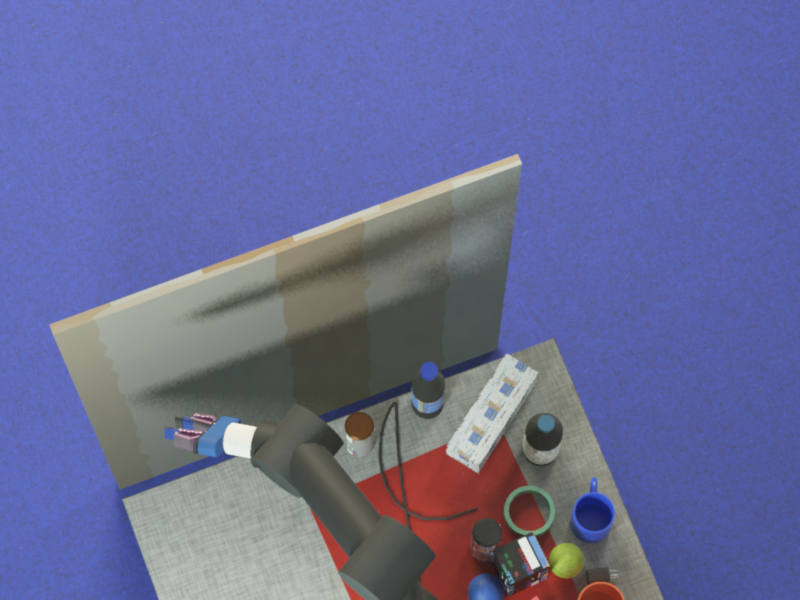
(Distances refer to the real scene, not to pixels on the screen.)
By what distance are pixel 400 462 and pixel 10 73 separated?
1640 millimetres

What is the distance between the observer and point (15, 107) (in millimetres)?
6134

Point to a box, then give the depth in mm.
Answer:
(520, 564), 4853 mm

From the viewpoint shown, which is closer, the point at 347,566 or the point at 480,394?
the point at 347,566

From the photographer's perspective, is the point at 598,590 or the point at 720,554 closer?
the point at 598,590

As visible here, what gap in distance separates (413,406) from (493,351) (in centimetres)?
96.5

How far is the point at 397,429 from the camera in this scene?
5.043m

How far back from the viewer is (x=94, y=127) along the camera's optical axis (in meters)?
6.120

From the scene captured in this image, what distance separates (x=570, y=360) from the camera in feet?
19.578

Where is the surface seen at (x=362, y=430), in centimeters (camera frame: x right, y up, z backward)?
(-6.7, -23.3, -491.0)

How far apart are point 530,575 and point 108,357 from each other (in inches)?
33.77

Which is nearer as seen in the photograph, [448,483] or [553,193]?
[448,483]

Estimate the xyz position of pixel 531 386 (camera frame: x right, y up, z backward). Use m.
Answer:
(0.241, -0.158, -5.030)

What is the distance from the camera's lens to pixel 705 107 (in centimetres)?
613.7

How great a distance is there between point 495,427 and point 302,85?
142.3 centimetres

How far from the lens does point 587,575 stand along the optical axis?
494.1 centimetres

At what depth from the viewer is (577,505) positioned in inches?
194.86

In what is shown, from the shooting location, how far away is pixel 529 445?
4.927m
